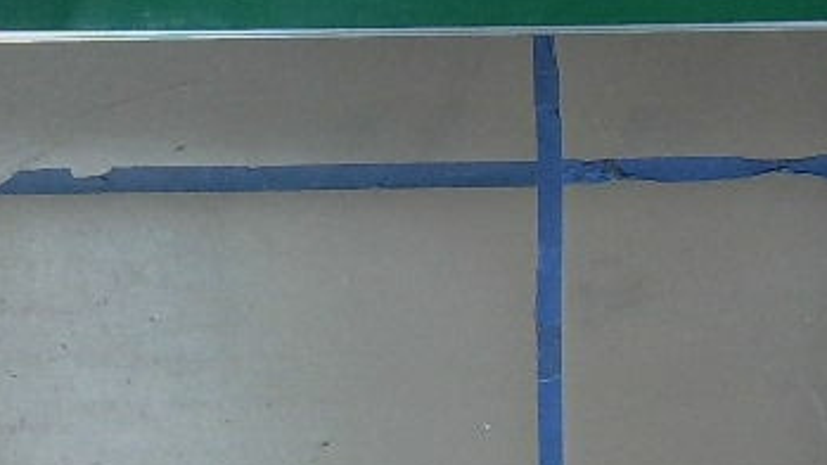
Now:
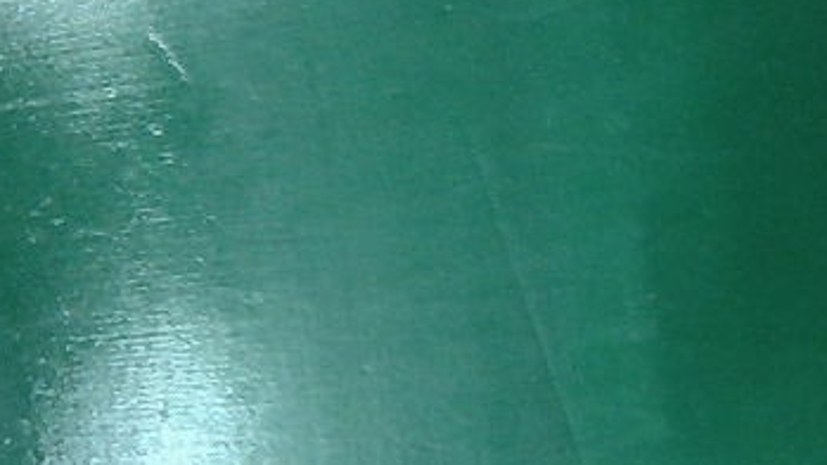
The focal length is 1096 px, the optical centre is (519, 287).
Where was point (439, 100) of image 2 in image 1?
out of view
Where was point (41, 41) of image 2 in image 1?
out of view
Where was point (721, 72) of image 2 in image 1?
out of view
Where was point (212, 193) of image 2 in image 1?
out of view
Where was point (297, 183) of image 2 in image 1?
out of view
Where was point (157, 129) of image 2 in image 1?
out of view
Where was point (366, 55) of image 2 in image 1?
out of view
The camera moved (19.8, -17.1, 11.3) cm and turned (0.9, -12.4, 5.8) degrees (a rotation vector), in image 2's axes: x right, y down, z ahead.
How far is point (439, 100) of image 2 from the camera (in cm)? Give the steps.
Same point in image 1: out of view, so can't triangulate
Estimated depth ≈ 21.0 cm
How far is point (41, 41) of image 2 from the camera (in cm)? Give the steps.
Same point in image 1: out of view, so can't triangulate
Estimated depth ≈ 22.2 cm
